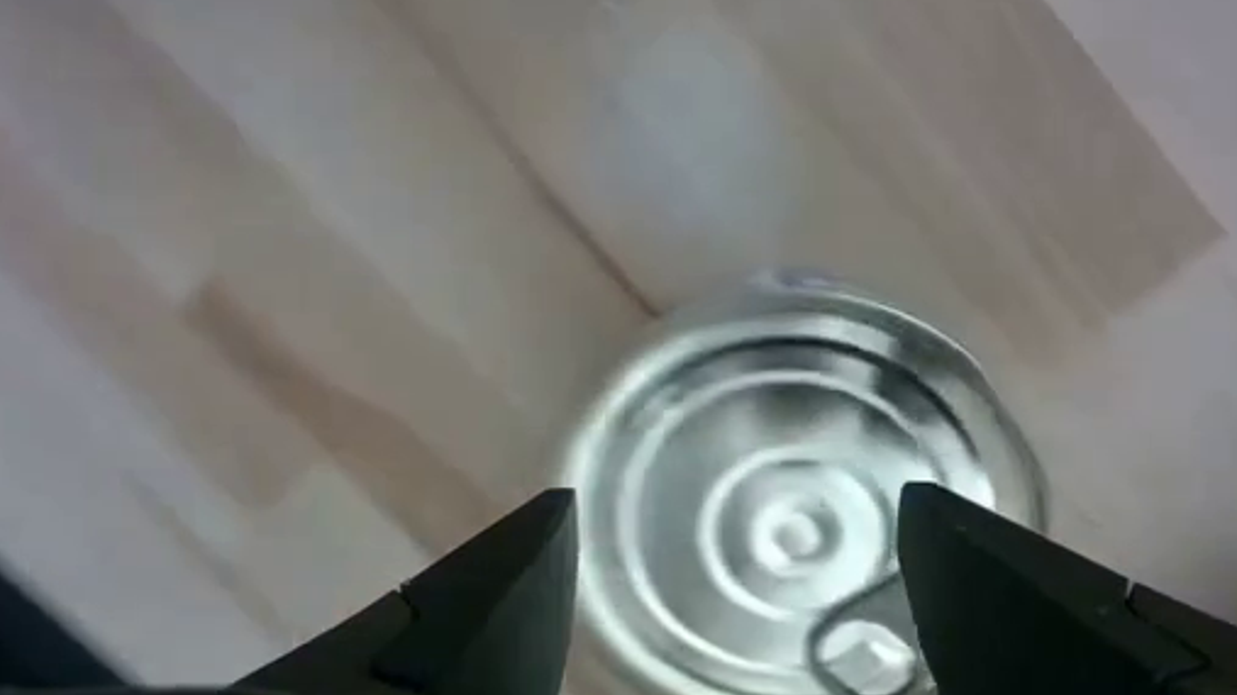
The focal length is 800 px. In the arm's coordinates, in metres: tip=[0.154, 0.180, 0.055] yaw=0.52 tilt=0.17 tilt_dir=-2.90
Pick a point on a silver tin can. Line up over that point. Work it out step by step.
Silver tin can: at (794, 401)
Where the gripper would land: (775, 397)
Offset right in the image ~ 0.004 m
Offset up in the image ~ 0.000 m
Image right, in the arm's axes = (cos(yaw), sin(yaw)) = (cos(0.52), sin(0.52)) = (0.868, 0.497)
Image up, in the arm's axes = (-sin(yaw), cos(yaw)) = (-0.497, 0.868)
Move = offset right * image right + offset up * image up = 0.004 * (0.868, 0.497) + 0.000 * (-0.497, 0.868) = (0.003, 0.002) m
Goal = tip + move = (0.154, 0.180) + (0.003, 0.002) = (0.157, 0.182) m
Length of the move = sqrt(0.003**2 + 0.002**2) = 0.004 m
Lined up before moving (within 0.02 m)? 0.004 < 0.02, so yes
